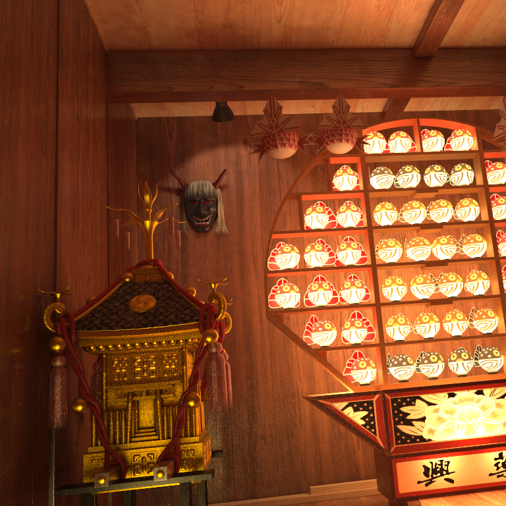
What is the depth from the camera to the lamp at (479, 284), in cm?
337.5
